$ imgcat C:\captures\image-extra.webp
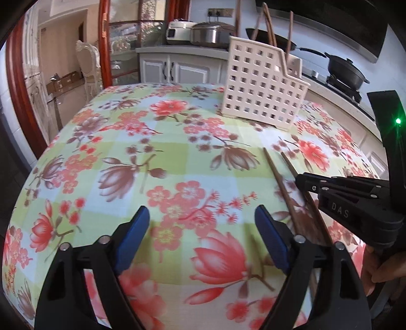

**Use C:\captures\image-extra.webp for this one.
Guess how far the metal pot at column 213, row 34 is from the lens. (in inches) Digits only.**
29.3

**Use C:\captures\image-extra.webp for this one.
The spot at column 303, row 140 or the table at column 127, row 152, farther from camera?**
spot at column 303, row 140

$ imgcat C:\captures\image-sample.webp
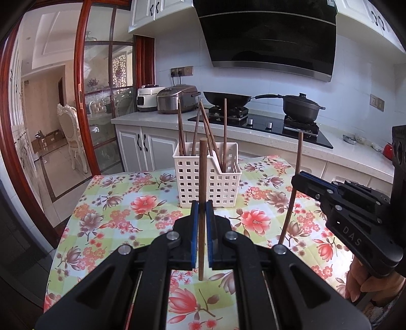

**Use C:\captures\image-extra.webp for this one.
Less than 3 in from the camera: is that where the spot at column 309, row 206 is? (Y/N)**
N

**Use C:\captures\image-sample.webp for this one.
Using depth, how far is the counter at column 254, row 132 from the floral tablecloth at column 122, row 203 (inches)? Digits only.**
23.6

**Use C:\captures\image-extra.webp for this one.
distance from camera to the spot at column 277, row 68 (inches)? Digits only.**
7.6

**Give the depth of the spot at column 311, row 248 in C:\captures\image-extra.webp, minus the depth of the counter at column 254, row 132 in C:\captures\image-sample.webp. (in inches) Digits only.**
-24.2

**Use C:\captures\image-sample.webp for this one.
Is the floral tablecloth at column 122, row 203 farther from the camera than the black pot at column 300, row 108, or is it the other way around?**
black pot

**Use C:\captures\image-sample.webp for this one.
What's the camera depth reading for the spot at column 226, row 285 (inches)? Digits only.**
8.4

